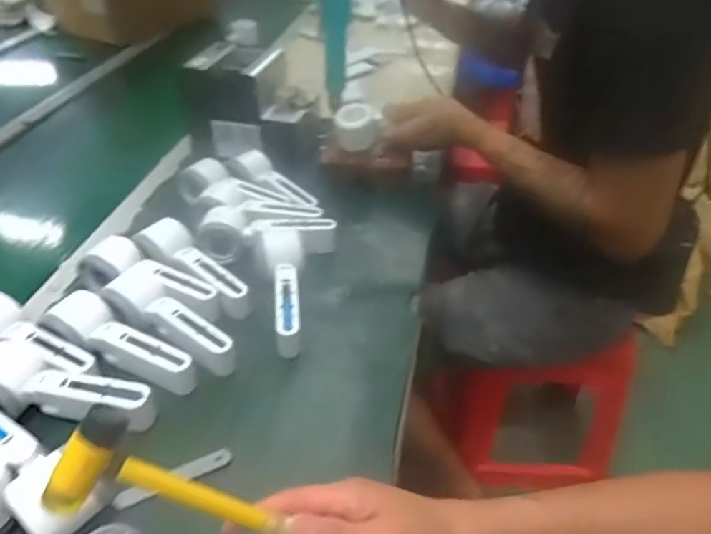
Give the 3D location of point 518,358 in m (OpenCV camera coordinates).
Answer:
(0.254, 0.142, 0.852)

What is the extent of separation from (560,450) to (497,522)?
1.050 meters

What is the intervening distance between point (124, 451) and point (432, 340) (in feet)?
1.581

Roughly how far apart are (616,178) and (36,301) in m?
0.688

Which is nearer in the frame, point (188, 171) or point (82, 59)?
point (188, 171)

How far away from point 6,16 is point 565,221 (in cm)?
164.0

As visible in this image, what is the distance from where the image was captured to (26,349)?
51.3 cm

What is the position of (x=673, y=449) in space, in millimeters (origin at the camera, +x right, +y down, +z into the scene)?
(784, 451, 1347)

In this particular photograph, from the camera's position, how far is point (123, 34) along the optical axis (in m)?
1.463

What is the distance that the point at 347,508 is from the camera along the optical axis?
360mm

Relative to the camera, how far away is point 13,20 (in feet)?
5.131

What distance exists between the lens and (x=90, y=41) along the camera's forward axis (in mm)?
1438

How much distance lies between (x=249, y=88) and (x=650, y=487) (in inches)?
26.79

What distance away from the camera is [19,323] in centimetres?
53.2

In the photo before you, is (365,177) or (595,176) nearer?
(595,176)

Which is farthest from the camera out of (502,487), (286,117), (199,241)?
(502,487)

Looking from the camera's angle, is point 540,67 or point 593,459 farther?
point 593,459

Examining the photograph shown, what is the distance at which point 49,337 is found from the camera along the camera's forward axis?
52.5cm

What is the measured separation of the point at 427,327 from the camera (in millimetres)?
835

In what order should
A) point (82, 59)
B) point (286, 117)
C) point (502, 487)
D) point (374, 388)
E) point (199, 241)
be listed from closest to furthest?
point (374, 388)
point (199, 241)
point (286, 117)
point (502, 487)
point (82, 59)

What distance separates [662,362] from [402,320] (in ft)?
3.664

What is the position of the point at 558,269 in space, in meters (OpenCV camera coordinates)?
(0.322, 0.005, 0.870)

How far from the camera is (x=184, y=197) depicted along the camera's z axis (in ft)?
2.526
